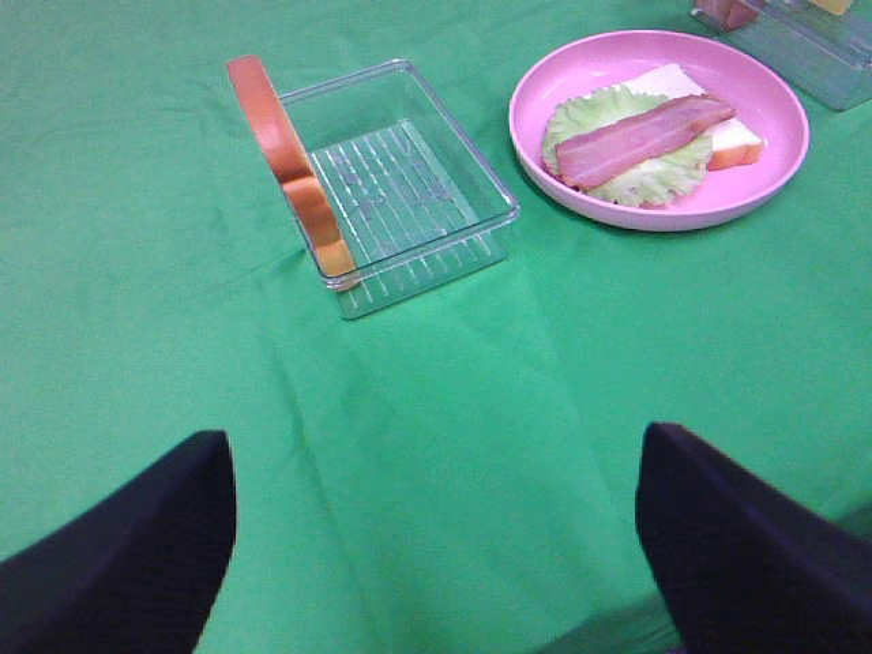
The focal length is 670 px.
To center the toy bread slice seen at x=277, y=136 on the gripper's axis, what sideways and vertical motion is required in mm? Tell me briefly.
About 80 mm to the left and 24 mm up.
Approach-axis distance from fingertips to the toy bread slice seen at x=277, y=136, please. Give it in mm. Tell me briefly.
Approximately 269 mm.
